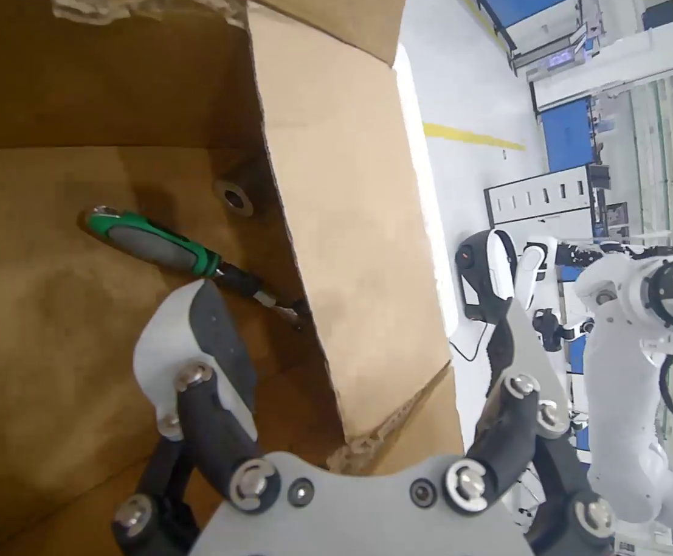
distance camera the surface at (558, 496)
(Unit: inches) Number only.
2.5
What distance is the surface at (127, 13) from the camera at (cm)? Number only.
10.9
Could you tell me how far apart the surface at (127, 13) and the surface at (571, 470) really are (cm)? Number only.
20.9
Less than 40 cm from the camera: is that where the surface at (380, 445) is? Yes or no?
Yes.
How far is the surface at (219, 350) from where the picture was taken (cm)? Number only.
9.6
